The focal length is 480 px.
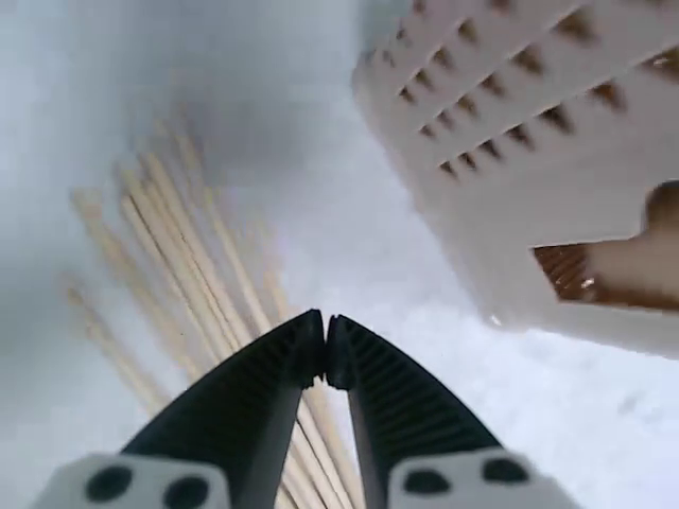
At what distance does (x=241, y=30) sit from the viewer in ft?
0.611

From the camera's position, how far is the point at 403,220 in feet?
0.671

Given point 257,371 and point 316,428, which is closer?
point 257,371

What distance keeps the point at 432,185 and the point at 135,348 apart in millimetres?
133

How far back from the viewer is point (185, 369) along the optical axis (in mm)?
189

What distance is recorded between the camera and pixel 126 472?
75 millimetres

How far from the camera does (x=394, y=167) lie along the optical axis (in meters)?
0.202

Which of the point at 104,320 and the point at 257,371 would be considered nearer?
the point at 257,371

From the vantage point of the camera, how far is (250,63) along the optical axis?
0.616ft

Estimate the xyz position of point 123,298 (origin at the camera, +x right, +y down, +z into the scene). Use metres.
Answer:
(-0.086, 0.017, 0.184)

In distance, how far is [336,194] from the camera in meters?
0.198

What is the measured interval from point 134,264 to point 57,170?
0.044m

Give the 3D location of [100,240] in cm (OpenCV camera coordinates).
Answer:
(-9.4, -0.6, 18.1)

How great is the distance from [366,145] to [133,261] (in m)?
0.103

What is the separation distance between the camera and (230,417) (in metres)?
0.092

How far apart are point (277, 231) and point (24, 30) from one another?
0.380ft

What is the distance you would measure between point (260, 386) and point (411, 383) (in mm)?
32

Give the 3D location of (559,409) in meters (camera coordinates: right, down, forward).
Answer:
(0.097, 0.071, 0.221)

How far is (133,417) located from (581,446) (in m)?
0.198

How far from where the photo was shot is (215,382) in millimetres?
102

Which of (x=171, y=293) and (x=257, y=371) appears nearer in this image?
(x=257, y=371)
